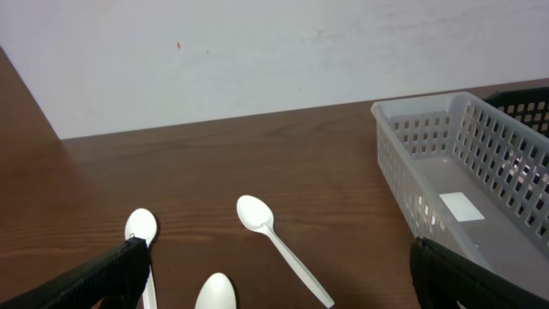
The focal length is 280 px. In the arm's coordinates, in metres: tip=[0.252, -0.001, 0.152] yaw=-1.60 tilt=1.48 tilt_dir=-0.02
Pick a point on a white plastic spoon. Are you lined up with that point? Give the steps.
White plastic spoon: at (221, 290)
Spot straight below the gripper: below the image
Offset right in the image ≈ -0.071 m
Offset up in the image ≈ 0.092 m
Image right, in the arm's axes = (cos(yaw), sin(yaw)) = (cos(-1.60), sin(-1.60)) = (-0.029, -1.000)
Image up, in the arm's axes = (-sin(yaw), cos(yaw)) = (1.000, -0.029)
Move = offset right × image right + offset up × image up = -0.071 × (-0.029, -1.000) + 0.092 × (1.000, -0.029) = (0.094, 0.068) m
Target = tip + move = (0.252, -0.001) + (0.094, 0.068) = (0.346, 0.067) m
Length of the move = √(0.094² + 0.068²) = 0.116 m
Lined up (within 0.02 m)? 0.116 ≥ 0.02, so no
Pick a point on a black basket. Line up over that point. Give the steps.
Black basket: at (523, 103)
Spot straight below the gripper: below the image
Offset right in the image ≈ 0.303 m
Offset up in the image ≈ 0.266 m
Image right, in the arm's axes = (cos(yaw), sin(yaw)) = (cos(-1.60), sin(-1.60)) = (-0.029, -1.000)
Image up, in the arm's axes = (-sin(yaw), cos(yaw)) = (1.000, -0.029)
Move = offset right × image right + offset up × image up = 0.303 × (-0.029, -1.000) + 0.266 × (1.000, -0.029) = (0.257, -0.311) m
Target = tip + move = (0.252, -0.001) + (0.257, -0.311) = (0.509, -0.312) m
Length of the move = √(0.257² + (-0.311)²) = 0.403 m
Lined up before the move (within 0.02 m)? 0.403 ≥ 0.02, so no
